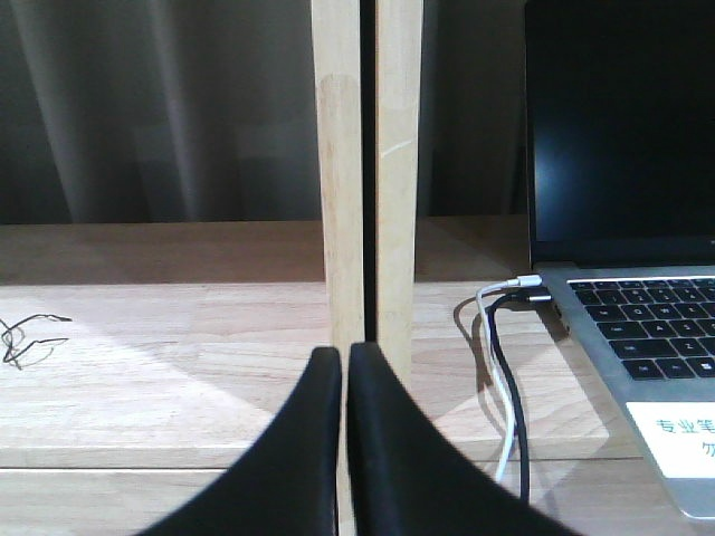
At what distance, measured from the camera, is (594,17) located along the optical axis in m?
0.444

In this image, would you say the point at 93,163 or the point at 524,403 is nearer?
the point at 524,403

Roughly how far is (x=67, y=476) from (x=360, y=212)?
0.237 m

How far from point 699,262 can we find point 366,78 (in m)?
0.363

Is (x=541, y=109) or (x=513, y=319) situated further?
(x=541, y=109)

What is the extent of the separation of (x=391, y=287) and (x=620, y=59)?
0.314 metres

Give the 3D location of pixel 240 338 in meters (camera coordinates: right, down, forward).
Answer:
(-0.075, 0.067, 0.401)

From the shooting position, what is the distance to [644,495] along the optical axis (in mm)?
332

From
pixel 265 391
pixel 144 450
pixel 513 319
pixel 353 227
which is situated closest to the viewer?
pixel 353 227

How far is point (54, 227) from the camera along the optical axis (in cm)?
60.3

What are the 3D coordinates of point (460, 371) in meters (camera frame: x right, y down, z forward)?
(0.076, 0.082, 0.364)

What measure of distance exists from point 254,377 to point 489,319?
6.56 inches

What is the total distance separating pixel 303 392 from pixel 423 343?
1.006 feet

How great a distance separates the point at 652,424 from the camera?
30.4 cm

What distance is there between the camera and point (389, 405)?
0.294 feet

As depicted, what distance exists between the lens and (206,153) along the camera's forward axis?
2.105 feet

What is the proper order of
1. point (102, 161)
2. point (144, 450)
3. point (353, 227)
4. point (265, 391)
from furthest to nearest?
point (102, 161), point (265, 391), point (144, 450), point (353, 227)

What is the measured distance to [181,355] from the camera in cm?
38.7

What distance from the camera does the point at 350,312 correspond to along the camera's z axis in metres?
0.271

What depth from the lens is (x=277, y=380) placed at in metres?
0.360

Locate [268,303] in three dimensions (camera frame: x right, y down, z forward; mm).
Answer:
(-61, 46, 444)

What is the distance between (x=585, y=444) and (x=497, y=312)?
0.403 feet

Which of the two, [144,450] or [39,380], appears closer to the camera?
[144,450]
